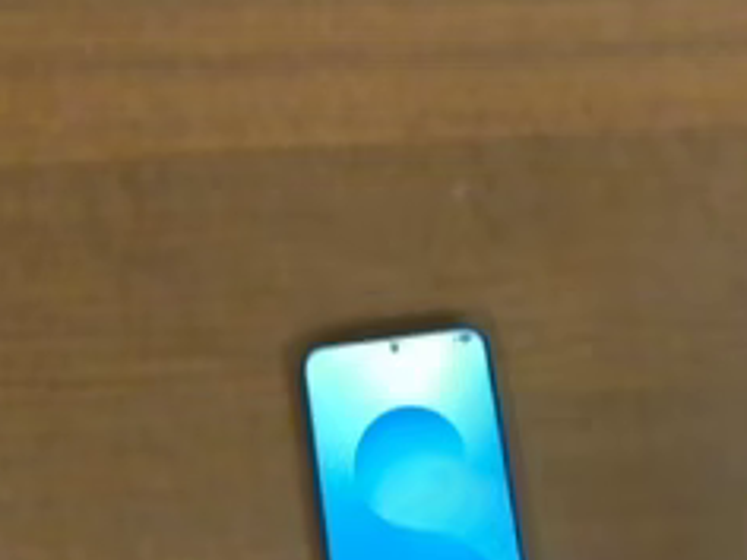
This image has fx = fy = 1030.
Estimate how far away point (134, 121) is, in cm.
42.5
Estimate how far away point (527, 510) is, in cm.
40.5
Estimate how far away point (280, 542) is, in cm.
39.2
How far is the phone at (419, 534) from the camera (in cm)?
40.1
